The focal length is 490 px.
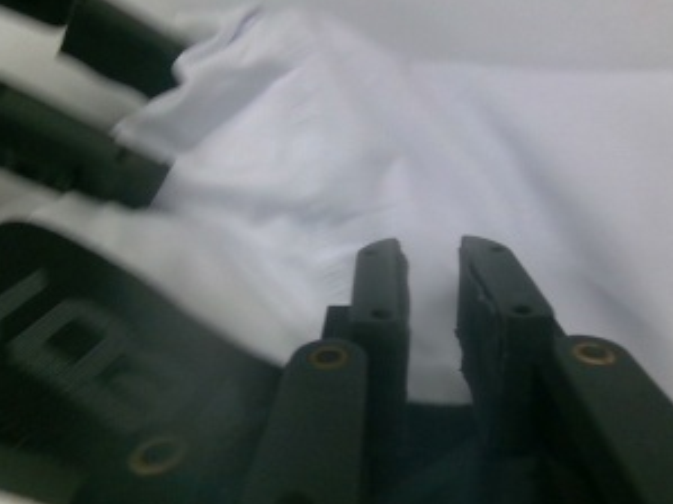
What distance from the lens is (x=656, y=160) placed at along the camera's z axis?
0.348ft

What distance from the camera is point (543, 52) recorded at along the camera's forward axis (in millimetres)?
160

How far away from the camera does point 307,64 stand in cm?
14.2

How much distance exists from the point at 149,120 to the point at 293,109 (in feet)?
0.143

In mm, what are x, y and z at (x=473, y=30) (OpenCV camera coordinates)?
(50, -80, 172)

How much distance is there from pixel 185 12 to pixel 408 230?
163mm

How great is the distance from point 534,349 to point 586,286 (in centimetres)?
3.8

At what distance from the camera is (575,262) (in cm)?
10.1

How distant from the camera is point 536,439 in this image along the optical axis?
70 millimetres

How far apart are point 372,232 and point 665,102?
0.082 metres

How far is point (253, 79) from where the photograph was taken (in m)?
0.142

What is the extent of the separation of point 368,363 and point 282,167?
6.8 centimetres

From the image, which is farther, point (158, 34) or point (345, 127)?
point (158, 34)

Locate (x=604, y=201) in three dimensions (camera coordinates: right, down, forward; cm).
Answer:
(5.9, -1.1, 10.3)

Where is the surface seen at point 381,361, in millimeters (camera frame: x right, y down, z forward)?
(7, 16, 72)

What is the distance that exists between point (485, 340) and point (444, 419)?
1.7 centimetres

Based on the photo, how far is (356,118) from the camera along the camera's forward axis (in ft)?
0.422

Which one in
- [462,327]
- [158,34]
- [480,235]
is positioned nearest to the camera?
[462,327]

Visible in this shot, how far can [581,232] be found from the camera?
102 mm

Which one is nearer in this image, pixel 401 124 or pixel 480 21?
pixel 401 124

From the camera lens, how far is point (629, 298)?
3.69 inches

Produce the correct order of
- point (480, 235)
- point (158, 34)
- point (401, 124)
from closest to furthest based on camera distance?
point (480, 235) < point (401, 124) < point (158, 34)

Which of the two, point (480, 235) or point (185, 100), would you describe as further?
point (185, 100)
